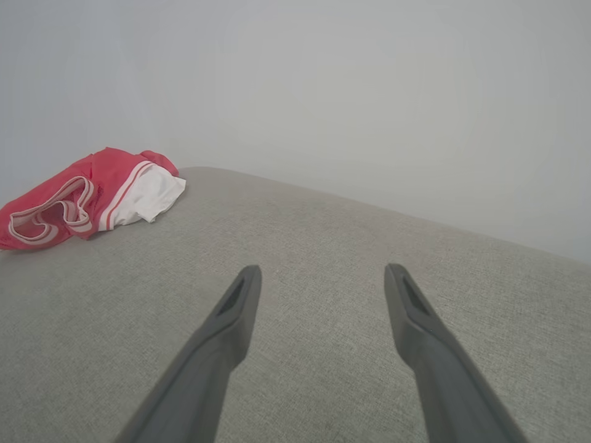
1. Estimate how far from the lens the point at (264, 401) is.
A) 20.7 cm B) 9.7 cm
A
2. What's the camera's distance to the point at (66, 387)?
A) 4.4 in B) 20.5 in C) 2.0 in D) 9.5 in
D
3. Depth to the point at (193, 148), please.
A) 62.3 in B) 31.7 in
B
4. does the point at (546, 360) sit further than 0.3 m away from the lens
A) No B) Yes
A
